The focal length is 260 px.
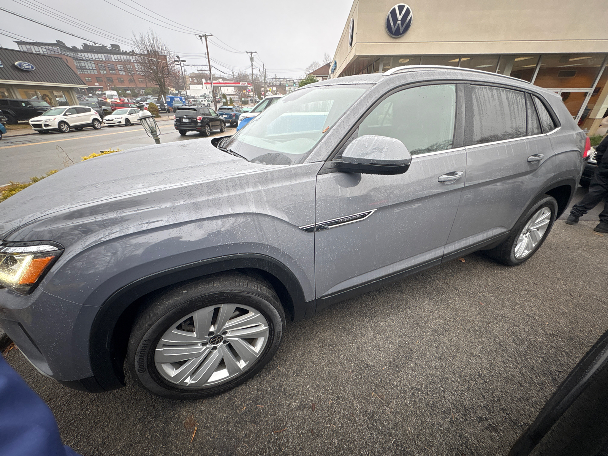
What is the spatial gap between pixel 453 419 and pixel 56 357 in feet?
6.63

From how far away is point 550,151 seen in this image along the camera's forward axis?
2340mm

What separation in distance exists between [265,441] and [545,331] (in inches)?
87.3

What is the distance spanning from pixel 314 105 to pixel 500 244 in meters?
2.28

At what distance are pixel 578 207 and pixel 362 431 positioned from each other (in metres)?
4.74

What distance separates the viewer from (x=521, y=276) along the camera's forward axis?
271 centimetres

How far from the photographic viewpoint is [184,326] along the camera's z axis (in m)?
1.40

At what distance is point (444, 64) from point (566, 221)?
41.0 ft

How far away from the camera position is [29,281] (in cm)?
106

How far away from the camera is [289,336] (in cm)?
206

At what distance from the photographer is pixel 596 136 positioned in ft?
23.0

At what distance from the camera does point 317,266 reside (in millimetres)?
1564

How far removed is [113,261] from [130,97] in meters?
79.2

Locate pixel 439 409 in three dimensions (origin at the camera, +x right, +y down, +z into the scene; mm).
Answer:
(789, 1057, 1536)

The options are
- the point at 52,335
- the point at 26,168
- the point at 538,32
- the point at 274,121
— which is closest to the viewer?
the point at 52,335

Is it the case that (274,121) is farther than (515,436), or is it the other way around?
(274,121)

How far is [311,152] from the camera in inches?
58.6

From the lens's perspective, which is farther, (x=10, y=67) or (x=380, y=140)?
(x=10, y=67)

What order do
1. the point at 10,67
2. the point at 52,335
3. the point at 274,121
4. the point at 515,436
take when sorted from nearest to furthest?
1. the point at 52,335
2. the point at 515,436
3. the point at 274,121
4. the point at 10,67

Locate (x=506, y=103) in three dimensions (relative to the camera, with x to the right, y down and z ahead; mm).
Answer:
(1643, -1010, 2141)

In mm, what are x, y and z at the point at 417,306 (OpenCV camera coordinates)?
(998, 688, 2312)

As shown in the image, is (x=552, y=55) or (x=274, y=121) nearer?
(x=274, y=121)

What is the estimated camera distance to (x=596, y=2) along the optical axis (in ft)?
34.0
